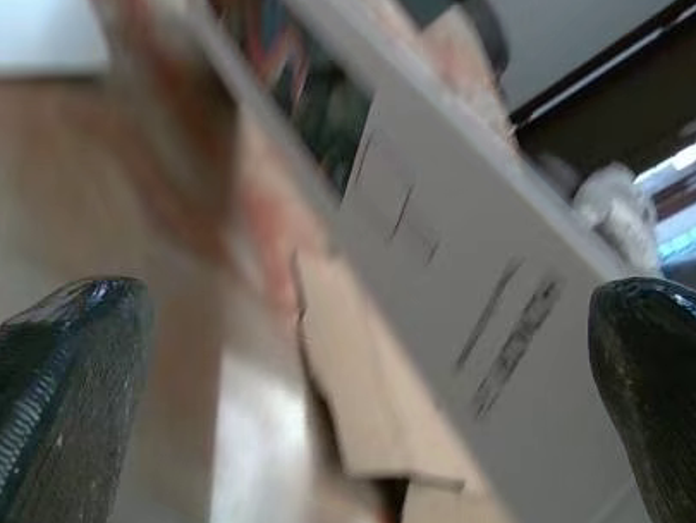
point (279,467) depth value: 8.1 inches.
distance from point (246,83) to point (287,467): 4.9 inches.
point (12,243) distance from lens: 6.9 inches.
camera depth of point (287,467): 8.2 inches.
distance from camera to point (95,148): 8.6 inches.
